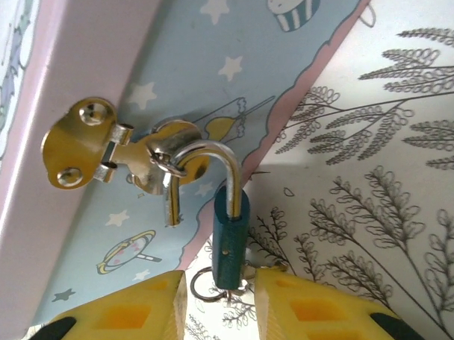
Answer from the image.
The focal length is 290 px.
Going by the photo, to move the brass hasp located at <118, 146> to where the pale-blue tin located at <275, 75> is, would you go right or left? Answer: right
To bring the brass hasp located at <118, 146> to the teal padlock located at <230, 239>, should the robot move it toward the left or the right side of the image? Answer: right
Which way, up or down in the image, would the pale-blue tin located at <275, 75> have to slide to end up at the brass hasp located at <118, 146>? Answer: down
